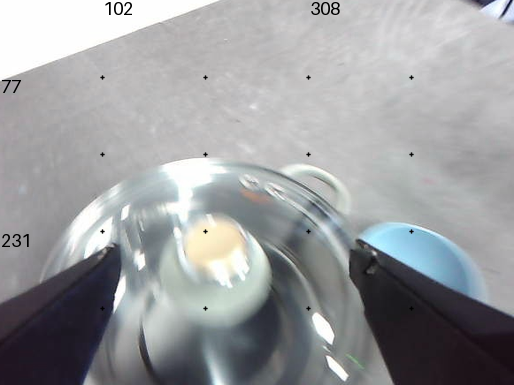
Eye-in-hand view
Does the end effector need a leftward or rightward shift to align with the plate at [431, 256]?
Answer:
Pretty sure it's right.
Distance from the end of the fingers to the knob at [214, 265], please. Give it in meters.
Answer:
Distance is 0.117 meters.
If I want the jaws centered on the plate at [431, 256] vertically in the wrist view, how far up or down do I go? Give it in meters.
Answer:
0.157 meters down in the tool frame.
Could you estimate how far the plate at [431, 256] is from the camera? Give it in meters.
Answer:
I'd estimate 0.421 meters.
